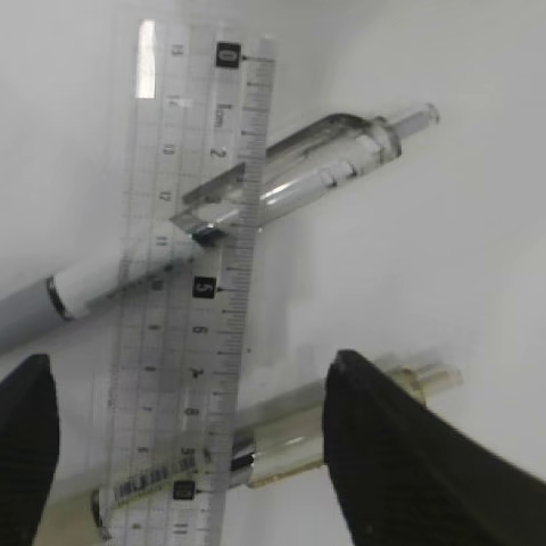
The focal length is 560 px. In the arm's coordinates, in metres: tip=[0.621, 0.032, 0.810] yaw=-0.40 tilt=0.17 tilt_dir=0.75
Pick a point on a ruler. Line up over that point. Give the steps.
Ruler: pixel (192, 262)
Going straight down, the gripper lands at: (183, 339)
Offset right in the image ≈ 0.002 m
Offset up in the image ≈ 0.020 m
Image right, in the arm's axes = (cos(yaw), sin(yaw)) = (cos(-0.40), sin(-0.40)) = (0.921, -0.389)
Image up, in the arm's axes = (-sin(yaw), cos(yaw)) = (0.389, 0.921)
Move = offset right · image right + offset up · image up = 0.002 · (0.921, -0.389) + 0.020 · (0.389, 0.921) = (0.010, 0.018) m
New position = tip + move = (0.621, 0.032) + (0.010, 0.018) = (0.631, 0.050) m
Distance to move = √(0.010² + 0.018²) = 0.021 m
Lined up already (within 0.02 m)? 0.021 ≥ 0.02, so no
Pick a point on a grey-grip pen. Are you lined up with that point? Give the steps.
Grey-grip pen: pixel (90, 290)
Going straight down, the gripper lands at: (183, 339)
Offset right in the image ≈ -0.021 m
Offset up in the image ≈ 0.015 m
Image right, in the arm's axes = (cos(yaw), sin(yaw)) = (cos(-0.40), sin(-0.40)) = (0.921, -0.389)
Image up, in the arm's axes = (-sin(yaw), cos(yaw)) = (0.389, 0.921)
Move = offset right · image right + offset up · image up = -0.021 · (0.921, -0.389) + 0.015 · (0.389, 0.921) = (-0.014, 0.022) m
New position = tip + move = (0.621, 0.032) + (-0.014, 0.022) = (0.607, 0.054) m
Distance to move = √((-0.014)² + 0.022²) = 0.026 m
Lined up (within 0.02 m)? 0.026 ≥ 0.02, so no
